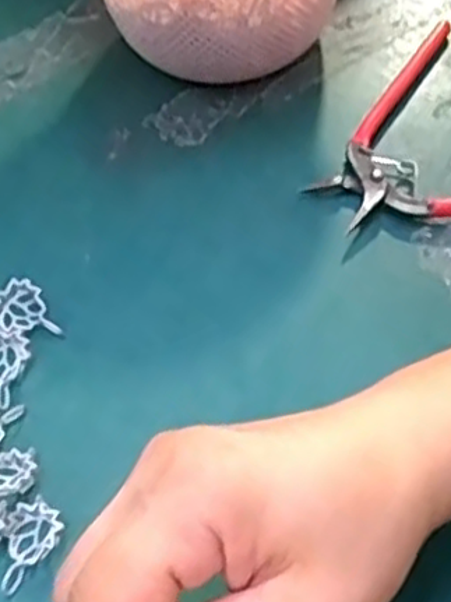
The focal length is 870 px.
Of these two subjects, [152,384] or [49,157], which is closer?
[152,384]

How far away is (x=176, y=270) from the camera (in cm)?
37.3

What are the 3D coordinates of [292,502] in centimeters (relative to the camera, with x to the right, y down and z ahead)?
(1.6, 4.8, 20.1)

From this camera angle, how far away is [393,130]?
40.9 cm

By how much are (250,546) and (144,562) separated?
25mm

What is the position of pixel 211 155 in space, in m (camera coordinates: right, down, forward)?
(-0.006, -0.068, 0.417)

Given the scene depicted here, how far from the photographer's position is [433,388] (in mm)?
243

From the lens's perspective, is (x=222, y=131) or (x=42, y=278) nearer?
(x=42, y=278)

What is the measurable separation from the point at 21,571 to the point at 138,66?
0.868ft

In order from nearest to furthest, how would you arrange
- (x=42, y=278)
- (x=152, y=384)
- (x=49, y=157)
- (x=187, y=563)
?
1. (x=187, y=563)
2. (x=152, y=384)
3. (x=42, y=278)
4. (x=49, y=157)

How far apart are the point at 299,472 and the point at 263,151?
0.776ft

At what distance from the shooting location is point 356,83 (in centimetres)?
43.6

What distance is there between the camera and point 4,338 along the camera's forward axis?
350 millimetres

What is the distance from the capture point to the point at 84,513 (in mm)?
307

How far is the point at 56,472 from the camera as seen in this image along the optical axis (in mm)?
318

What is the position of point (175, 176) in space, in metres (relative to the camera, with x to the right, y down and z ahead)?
(-0.023, -0.057, 0.410)

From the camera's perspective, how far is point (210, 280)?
14.54 inches

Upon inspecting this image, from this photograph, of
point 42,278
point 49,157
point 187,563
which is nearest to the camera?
point 187,563

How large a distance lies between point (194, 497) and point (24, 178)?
0.254 metres

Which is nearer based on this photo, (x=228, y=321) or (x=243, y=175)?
(x=228, y=321)

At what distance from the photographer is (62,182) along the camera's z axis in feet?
1.355

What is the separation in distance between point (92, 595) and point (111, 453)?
0.405 ft

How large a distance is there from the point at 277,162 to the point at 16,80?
0.148 metres
